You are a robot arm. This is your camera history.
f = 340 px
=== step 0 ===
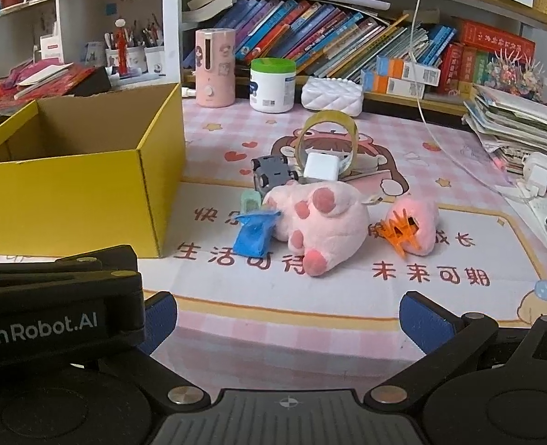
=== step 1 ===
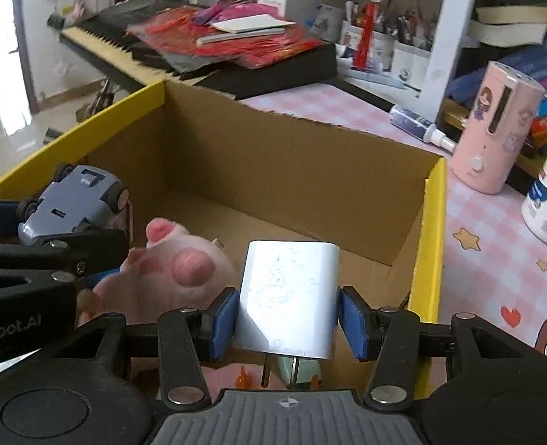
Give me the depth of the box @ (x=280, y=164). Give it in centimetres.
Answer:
The box @ (x=280, y=164) is at a depth of 27.4 centimetres.
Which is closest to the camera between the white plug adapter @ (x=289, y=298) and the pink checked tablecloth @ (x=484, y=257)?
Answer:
Looking at the white plug adapter @ (x=289, y=298) and the pink checked tablecloth @ (x=484, y=257), the camera sits closer to the white plug adapter.
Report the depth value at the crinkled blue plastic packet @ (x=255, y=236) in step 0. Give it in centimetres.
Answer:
In camera coordinates, the crinkled blue plastic packet @ (x=255, y=236) in step 0 has a depth of 33.2 centimetres.
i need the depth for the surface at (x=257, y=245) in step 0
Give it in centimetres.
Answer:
Measured from the camera, the surface at (x=257, y=245) in step 0 is 33.2 centimetres away.
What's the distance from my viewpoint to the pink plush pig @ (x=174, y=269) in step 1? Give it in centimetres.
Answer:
The photo places the pink plush pig @ (x=174, y=269) in step 1 at a depth of 17.7 centimetres.
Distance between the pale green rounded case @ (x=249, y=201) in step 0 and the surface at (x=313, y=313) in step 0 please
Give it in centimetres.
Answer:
As the crow flies, the pale green rounded case @ (x=249, y=201) in step 0 to the surface at (x=313, y=313) in step 0 is 15.4 centimetres.
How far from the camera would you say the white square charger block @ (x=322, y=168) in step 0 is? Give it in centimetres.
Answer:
The estimated depth of the white square charger block @ (x=322, y=168) in step 0 from the camera is 43.2 centimetres.
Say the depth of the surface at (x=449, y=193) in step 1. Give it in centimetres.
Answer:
The distance between the lens and the surface at (x=449, y=193) in step 1 is 39.1 centimetres.
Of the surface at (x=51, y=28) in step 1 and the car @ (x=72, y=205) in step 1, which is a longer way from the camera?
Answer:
Between the car @ (x=72, y=205) in step 1 and the surface at (x=51, y=28) in step 1, the one that lies farther from the camera is the surface at (x=51, y=28) in step 1.
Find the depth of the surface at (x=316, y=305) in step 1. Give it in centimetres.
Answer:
Along the camera's viewing axis, the surface at (x=316, y=305) in step 1 is 12.5 centimetres out.
